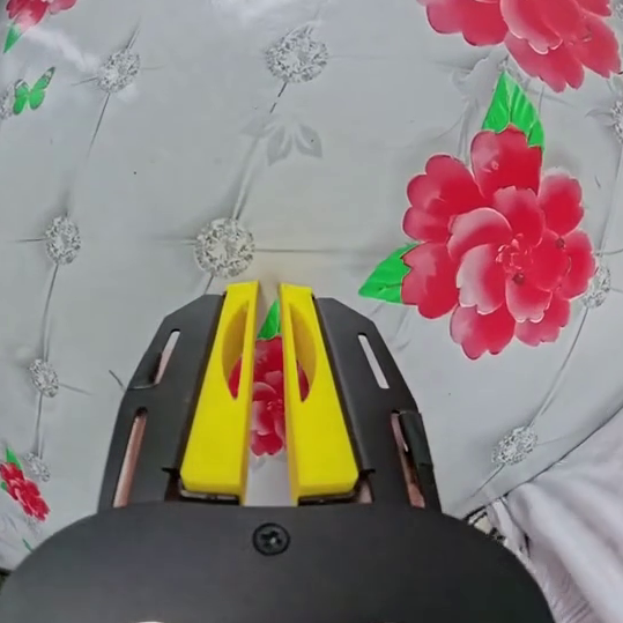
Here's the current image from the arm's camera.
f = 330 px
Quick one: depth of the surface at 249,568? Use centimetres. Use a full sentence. Looking through the camera, the surface at 249,568 is about 4.3 centimetres away.
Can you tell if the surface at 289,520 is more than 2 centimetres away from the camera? yes
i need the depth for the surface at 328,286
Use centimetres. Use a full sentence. The surface at 328,286 lies at roughly 14.9 centimetres from the camera.
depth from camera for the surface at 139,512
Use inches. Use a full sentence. The surface at 139,512 has a depth from the camera of 1.9 inches.
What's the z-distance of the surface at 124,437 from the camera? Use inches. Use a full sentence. In camera coordinates, the surface at 124,437 has a depth of 2.6 inches.
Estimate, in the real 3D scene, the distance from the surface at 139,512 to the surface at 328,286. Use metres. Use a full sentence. In the real scene, the surface at 139,512 and the surface at 328,286 are separated by 0.119 metres, point to point.
